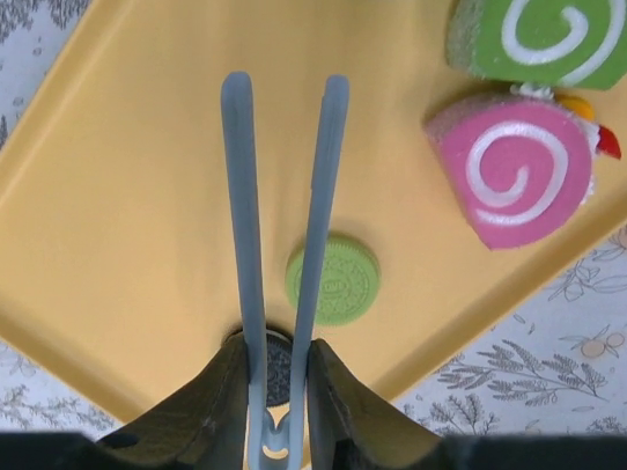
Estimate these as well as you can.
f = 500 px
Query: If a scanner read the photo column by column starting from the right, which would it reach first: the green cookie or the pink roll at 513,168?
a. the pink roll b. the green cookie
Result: a
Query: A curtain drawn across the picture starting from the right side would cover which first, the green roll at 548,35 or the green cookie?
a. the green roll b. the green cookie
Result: a
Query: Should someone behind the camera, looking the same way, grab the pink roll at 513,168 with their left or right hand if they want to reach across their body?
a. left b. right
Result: a
